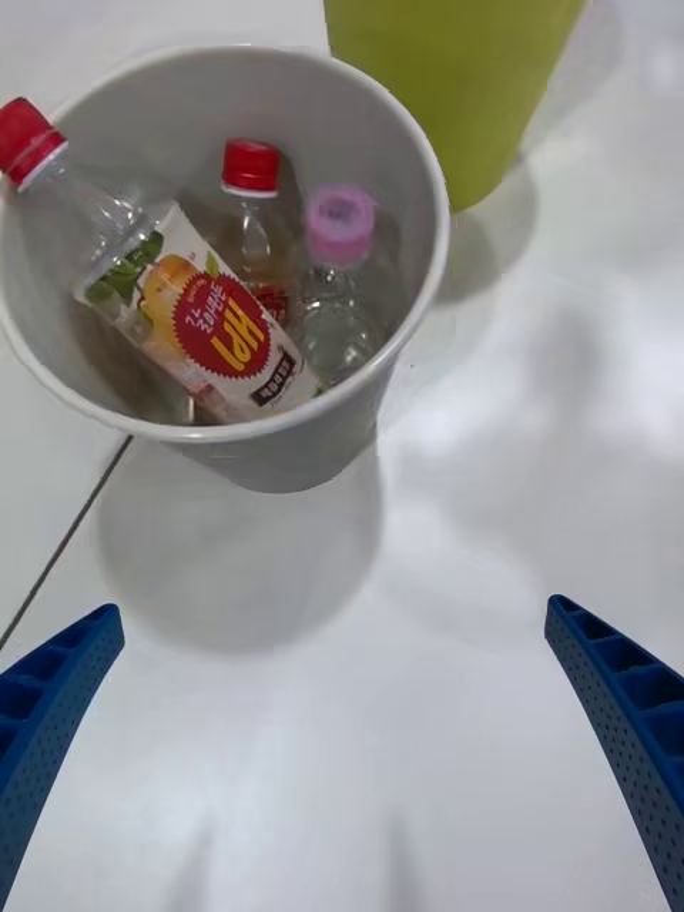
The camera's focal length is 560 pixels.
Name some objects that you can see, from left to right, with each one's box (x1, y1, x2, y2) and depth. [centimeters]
1. gray plastic bucket: [0, 46, 449, 492]; 29.4 cm
2. plastic bottle: [215, 140, 295, 325]; 32.7 cm
3. plastic bottle: [289, 185, 408, 386]; 30.6 cm

